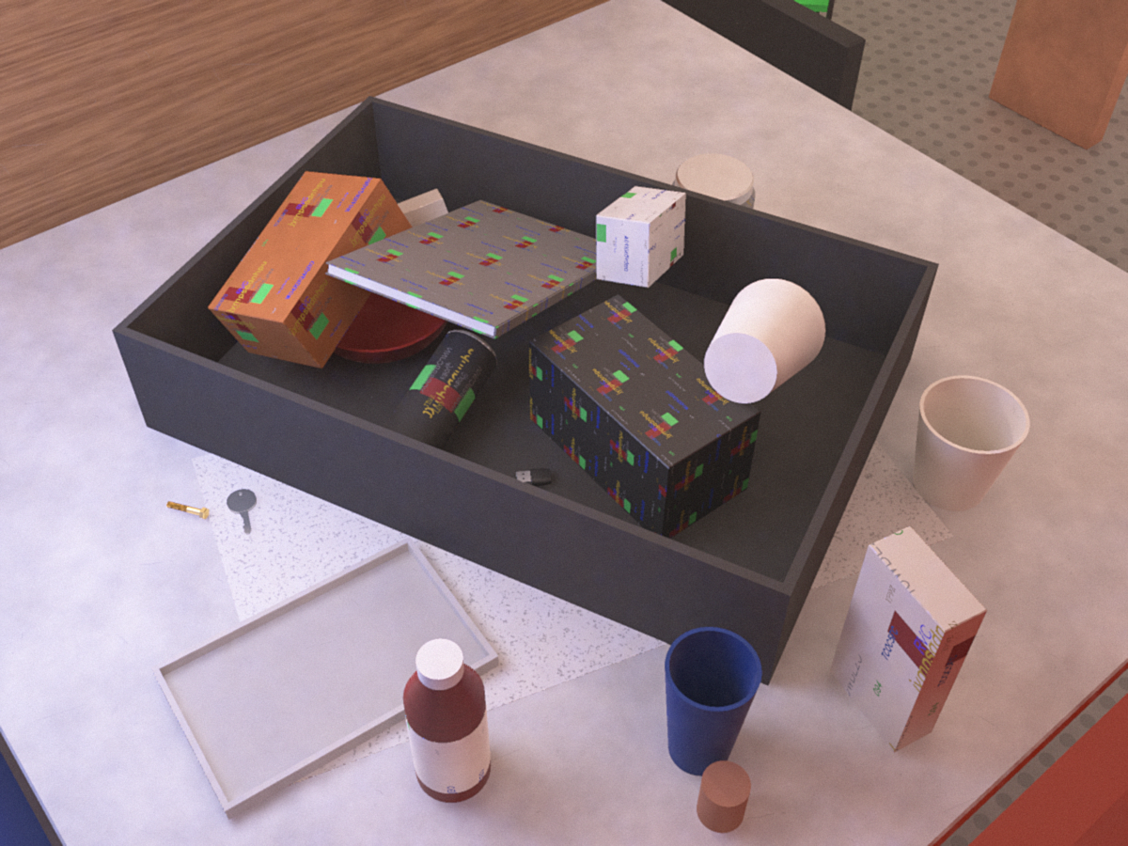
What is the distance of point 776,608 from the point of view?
2.847 ft

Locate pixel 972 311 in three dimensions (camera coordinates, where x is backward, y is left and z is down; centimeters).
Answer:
(-123.1, -41.0, -11.2)

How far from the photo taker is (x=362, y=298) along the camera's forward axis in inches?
43.26

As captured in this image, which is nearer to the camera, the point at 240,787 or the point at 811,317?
the point at 240,787

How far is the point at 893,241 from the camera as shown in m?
1.306

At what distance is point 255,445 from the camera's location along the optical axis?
3.444 feet

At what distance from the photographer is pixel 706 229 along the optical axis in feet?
3.868

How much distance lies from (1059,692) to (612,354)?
1.446ft

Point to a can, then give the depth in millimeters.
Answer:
(444,389), 1057 millimeters

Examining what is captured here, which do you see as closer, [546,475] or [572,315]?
[546,475]

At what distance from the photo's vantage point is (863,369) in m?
1.169

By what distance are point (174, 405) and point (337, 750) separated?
14.00 inches

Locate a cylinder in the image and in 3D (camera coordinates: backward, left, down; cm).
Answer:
[723, 796], at (-83.4, -10.8, 25.4)

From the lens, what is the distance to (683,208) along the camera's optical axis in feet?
3.737

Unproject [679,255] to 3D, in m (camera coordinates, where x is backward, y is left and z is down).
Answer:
(-1.153, -0.108, -0.158)

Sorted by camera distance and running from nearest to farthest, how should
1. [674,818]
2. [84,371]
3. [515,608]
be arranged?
1. [674,818]
2. [515,608]
3. [84,371]

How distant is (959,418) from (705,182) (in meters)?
0.344

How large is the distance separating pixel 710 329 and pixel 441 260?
28.8cm

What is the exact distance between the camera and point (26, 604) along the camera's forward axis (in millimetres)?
985
